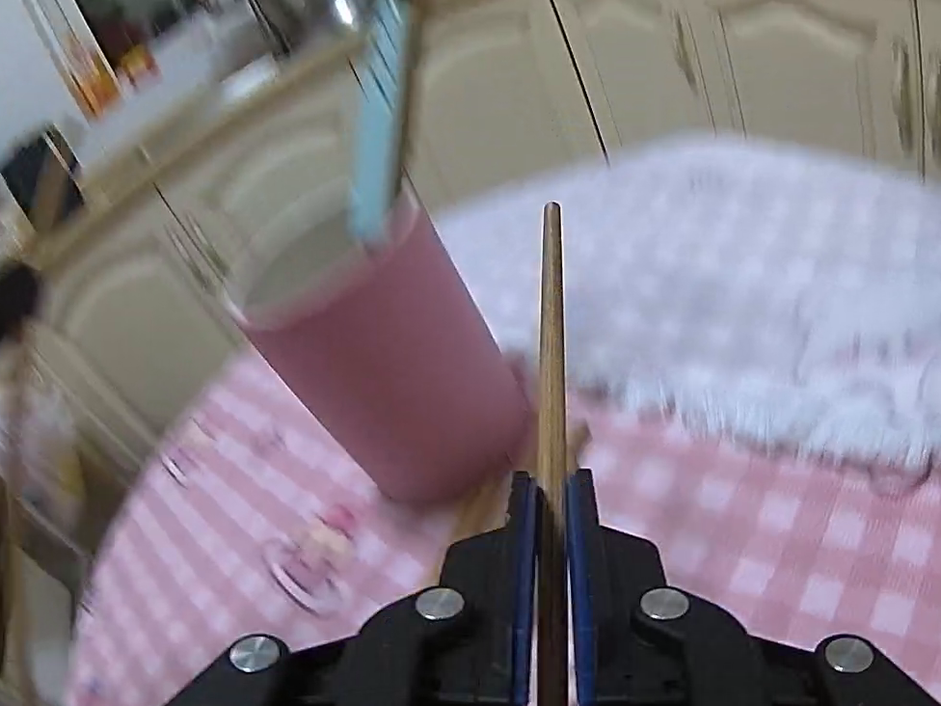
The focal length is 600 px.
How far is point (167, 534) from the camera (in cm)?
27.7
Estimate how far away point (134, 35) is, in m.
1.17
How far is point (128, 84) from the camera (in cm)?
119.8
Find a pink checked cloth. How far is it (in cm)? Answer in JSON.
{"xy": [940, 570], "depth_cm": 14.7}
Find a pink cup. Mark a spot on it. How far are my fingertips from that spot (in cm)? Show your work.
Where the fingertips would meet: at (557, 503), depth: about 12.9 cm
Pink cup: at (378, 339), depth: about 18.8 cm
Forward = object depth - fingertip depth = 18.8 - 12.9 = 5.9 cm
Right of the fingertips: about -5.8 cm
Down from the fingertips: about -3.6 cm
Straight-line distance = sqrt(forward^2 + right^2 + down^2) = sqrt(5.9^2 + (-5.8)^2 + (-3.6)^2) = 9.0 cm
